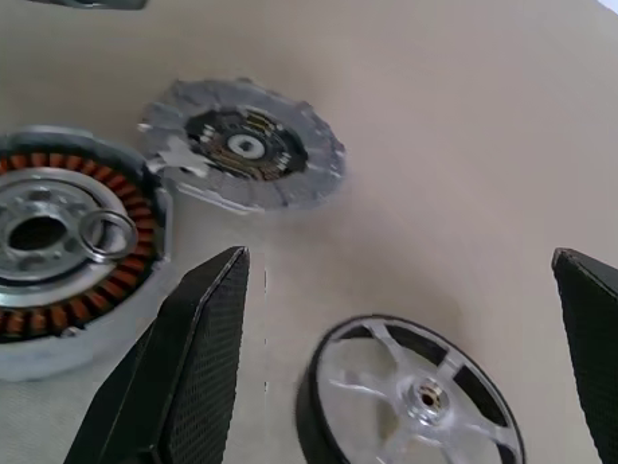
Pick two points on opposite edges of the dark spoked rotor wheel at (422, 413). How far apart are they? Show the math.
Real size ≈ 7.5 cm
Edges: (296, 413), (511, 413)
Size in pixels = 511 - 296 = 215 px
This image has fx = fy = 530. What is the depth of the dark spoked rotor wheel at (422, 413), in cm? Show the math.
Depth = focal length × real size / size in pixels = 530 × 7.5 / 215 = 18.5 cm
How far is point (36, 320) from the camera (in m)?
0.16
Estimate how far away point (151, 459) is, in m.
0.06
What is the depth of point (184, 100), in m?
0.24
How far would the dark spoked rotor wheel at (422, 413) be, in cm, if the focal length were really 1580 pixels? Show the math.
Depth = focal length × real size / size in pixels = 1580 × 7.5 / 215 = 55.1 cm
